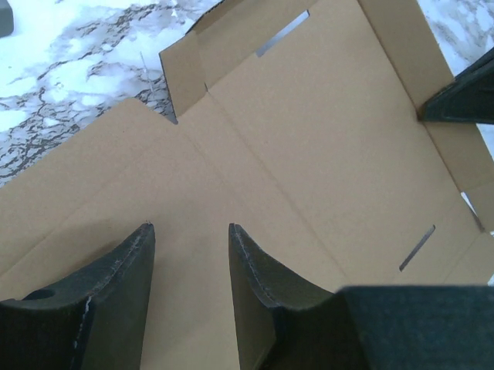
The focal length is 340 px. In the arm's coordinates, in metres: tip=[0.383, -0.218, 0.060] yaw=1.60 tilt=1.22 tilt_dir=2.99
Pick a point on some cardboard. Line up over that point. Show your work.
Cardboard: at (300, 156)
Spot straight below the gripper: (167, 240)
Error right in the picture ≈ 0.086 m
Error up in the picture ≈ 0.059 m
Picture right, in the arm's axes = (cos(yaw), sin(yaw)) = (cos(1.60), sin(1.60)) = (-0.029, 1.000)
Picture up, in the arm's axes = (-sin(yaw), cos(yaw)) = (-1.000, -0.029)
Move = error right · picture right + error up · picture up = 0.086 · (-0.029, 1.000) + 0.059 · (-1.000, -0.029) = (-0.061, 0.084) m
New position = tip + move = (0.383, -0.218) + (-0.061, 0.084) = (0.322, -0.134) m
Length of the move = √((-0.061)² + 0.084²) = 0.104 m
Lined up before the move (within 0.02 m)? 0.104 ≥ 0.02, so no
